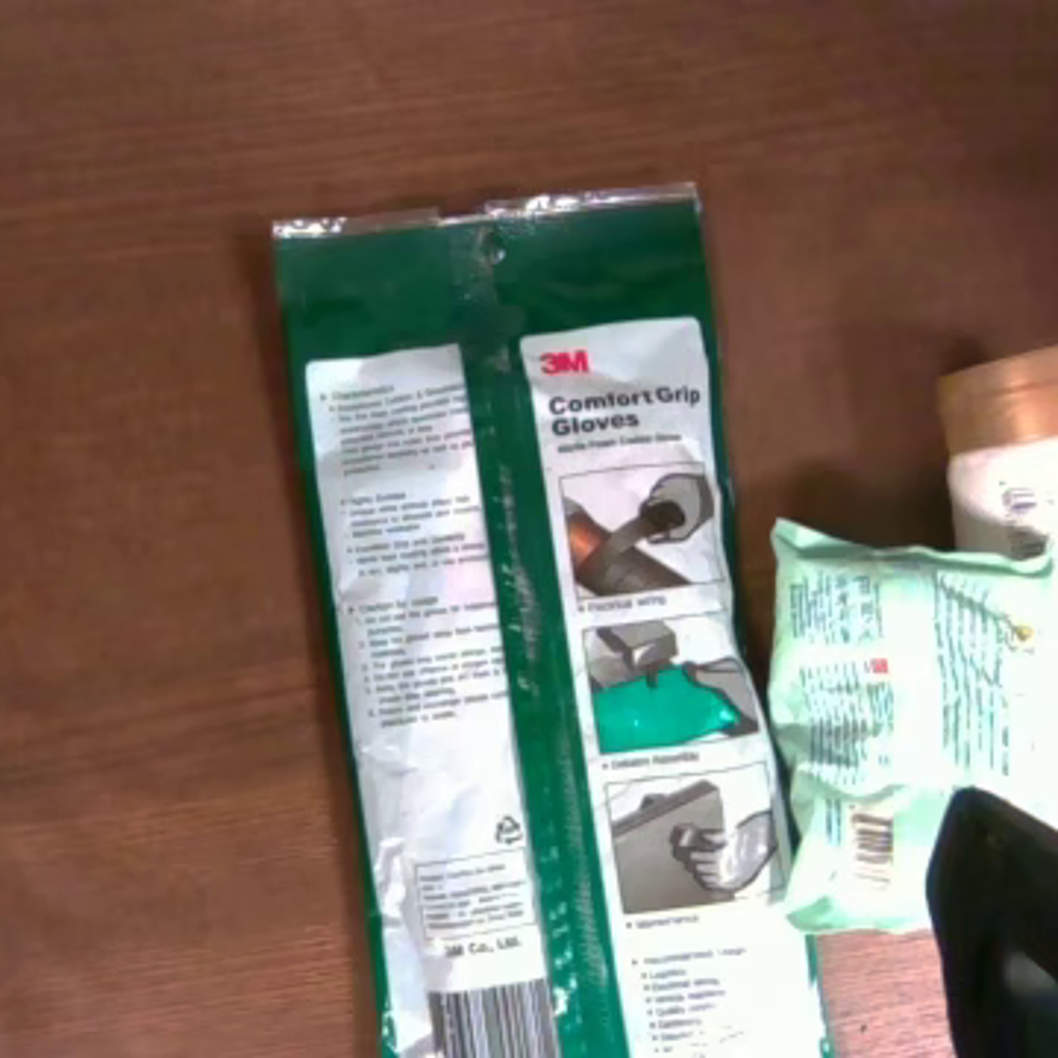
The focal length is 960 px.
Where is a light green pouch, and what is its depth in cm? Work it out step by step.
Position in the image: (912, 671)
Opposite edges: (908, 926), (916, 547)
Apparent size = √((916 − 908)² + (926 − 547)²) = 379 px
Actual size ≈ 11.2 cm
Depth = focal length × actual size ÷ apparent size = 960 × 11.2 ÷ 379 = 28.4 cm
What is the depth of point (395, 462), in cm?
30.1
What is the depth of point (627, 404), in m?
0.302
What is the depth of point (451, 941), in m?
0.283
